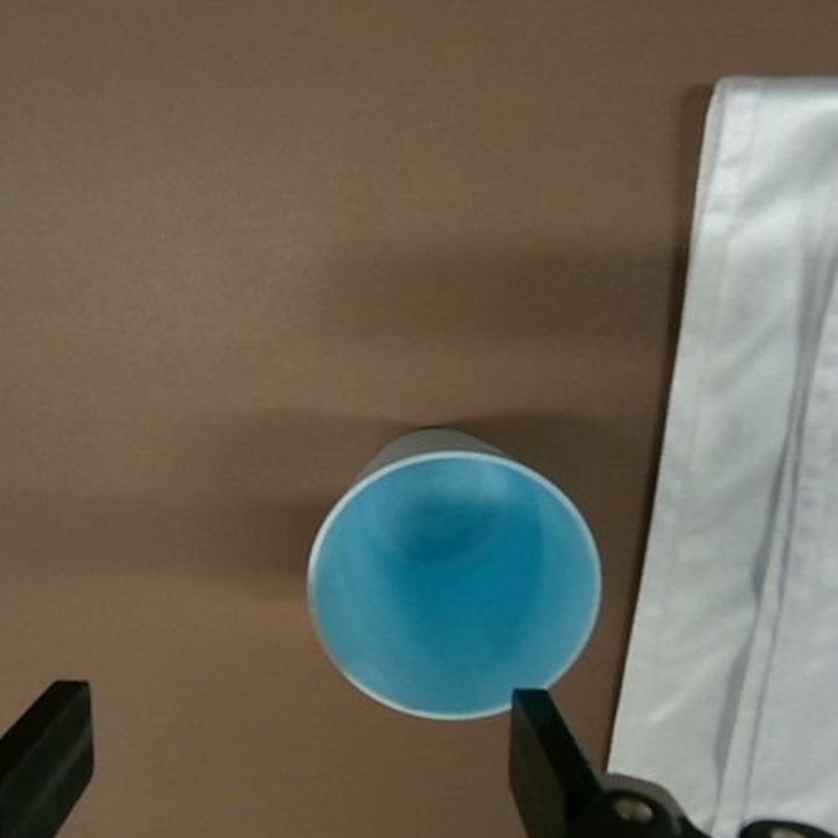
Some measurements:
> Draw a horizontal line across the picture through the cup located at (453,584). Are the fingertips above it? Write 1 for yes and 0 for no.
0
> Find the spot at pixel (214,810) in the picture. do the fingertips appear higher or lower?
higher
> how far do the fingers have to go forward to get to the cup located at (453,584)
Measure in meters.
0.099 m
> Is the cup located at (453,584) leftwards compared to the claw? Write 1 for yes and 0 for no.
0
